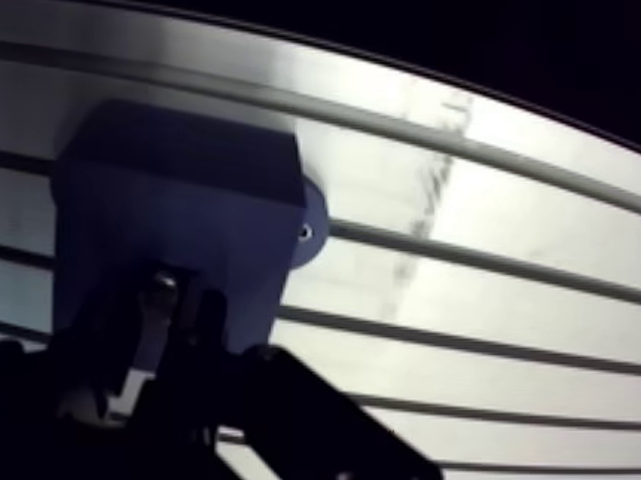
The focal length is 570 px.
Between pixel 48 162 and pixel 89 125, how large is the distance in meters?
0.061

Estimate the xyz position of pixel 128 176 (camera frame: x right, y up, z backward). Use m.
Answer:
(-0.055, 0.019, -0.158)

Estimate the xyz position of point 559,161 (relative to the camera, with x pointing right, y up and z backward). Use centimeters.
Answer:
(10.9, 3.5, -24.0)

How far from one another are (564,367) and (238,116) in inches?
9.12

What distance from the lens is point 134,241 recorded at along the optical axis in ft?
0.546

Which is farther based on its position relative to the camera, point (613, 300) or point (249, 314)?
point (613, 300)

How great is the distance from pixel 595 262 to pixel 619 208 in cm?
3.1

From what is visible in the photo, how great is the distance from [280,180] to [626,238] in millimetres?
191

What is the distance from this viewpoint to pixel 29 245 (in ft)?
0.797

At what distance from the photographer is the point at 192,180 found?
0.163 metres

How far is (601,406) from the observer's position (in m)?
0.329

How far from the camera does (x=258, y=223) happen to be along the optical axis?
0.168 m

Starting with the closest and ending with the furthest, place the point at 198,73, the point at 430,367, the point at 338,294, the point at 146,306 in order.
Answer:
the point at 146,306
the point at 198,73
the point at 338,294
the point at 430,367

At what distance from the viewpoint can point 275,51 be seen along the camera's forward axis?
0.209m

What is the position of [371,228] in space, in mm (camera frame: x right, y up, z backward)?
(23, 5, -256)

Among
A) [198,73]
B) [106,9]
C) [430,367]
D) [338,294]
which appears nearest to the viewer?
[106,9]

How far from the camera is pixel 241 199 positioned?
16.4cm

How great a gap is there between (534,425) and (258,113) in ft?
0.847

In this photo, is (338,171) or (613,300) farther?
(613,300)

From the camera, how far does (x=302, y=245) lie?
23.9 cm

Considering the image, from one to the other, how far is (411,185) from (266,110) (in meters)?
0.069

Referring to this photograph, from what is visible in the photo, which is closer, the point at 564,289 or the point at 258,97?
the point at 258,97

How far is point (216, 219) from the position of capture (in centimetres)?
16.6
